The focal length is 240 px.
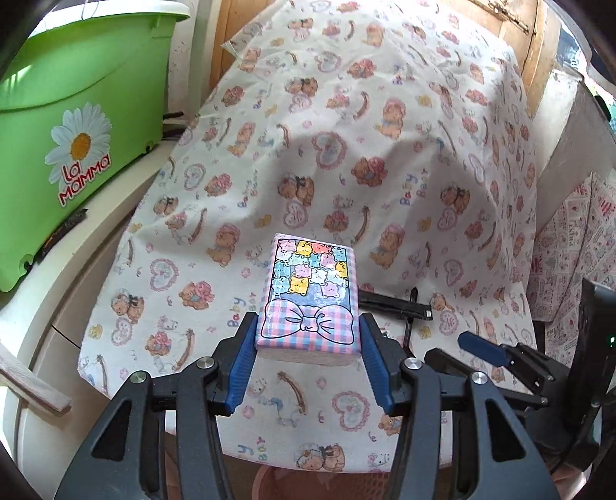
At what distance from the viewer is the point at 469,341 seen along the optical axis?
17.7cm

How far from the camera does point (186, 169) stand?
0.25 m

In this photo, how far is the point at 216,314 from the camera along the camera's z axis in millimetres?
196

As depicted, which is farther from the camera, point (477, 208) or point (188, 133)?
point (188, 133)

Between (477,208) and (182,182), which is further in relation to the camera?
(182,182)

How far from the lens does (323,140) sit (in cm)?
19.9

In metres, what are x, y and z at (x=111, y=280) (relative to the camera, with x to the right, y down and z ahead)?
(-0.196, 0.024, 0.177)

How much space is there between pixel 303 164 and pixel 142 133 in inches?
11.69

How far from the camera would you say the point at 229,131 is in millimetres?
244

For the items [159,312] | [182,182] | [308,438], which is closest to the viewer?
[308,438]

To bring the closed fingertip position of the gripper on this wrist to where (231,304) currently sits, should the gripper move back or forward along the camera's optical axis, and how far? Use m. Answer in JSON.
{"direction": "forward", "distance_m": 0.075}

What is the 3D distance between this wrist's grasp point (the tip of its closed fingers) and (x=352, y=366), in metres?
0.09

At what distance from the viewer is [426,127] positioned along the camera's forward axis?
178mm

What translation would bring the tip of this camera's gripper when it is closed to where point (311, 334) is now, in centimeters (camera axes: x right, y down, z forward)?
(0.3, 0.1, -2.6)

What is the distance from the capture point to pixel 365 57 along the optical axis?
19.1cm

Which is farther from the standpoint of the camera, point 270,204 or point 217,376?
point 270,204

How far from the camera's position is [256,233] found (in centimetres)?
23.1

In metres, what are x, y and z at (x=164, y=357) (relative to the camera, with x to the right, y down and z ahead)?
(-0.116, 0.083, 0.157)

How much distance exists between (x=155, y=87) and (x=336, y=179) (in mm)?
339

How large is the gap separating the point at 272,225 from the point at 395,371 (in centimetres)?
19.0

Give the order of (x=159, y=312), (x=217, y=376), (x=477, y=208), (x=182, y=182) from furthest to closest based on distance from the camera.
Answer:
(x=182, y=182) → (x=477, y=208) → (x=159, y=312) → (x=217, y=376)

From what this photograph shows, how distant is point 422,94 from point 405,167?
0.09 meters

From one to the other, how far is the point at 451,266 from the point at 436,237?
5.0 cm

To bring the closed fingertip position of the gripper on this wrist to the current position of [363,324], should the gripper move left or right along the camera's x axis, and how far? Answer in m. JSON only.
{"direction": "right", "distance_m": 0.027}

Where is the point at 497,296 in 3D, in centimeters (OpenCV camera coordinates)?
(30.8, 6.4, 28.4)

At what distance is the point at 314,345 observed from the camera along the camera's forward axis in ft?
0.33

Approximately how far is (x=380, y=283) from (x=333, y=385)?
4.68 inches
